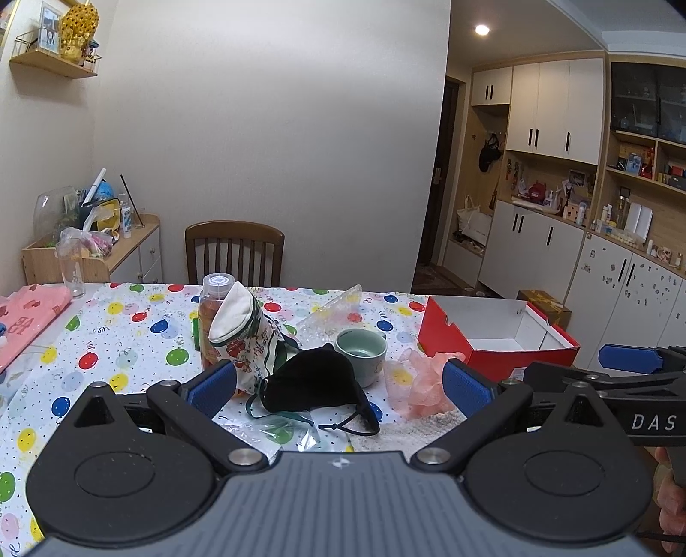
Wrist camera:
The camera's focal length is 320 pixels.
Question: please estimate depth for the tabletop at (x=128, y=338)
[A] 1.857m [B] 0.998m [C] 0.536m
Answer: [C]

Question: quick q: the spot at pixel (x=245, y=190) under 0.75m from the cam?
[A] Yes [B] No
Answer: [B]

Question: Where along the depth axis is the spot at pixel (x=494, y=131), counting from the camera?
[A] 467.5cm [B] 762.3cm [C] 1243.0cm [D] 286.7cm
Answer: [D]

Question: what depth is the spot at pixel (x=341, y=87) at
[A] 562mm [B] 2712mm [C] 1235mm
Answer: [C]

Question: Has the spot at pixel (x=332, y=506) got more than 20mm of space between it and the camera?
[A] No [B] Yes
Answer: [B]

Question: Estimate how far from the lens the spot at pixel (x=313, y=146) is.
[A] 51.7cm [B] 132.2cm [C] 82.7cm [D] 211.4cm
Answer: [B]

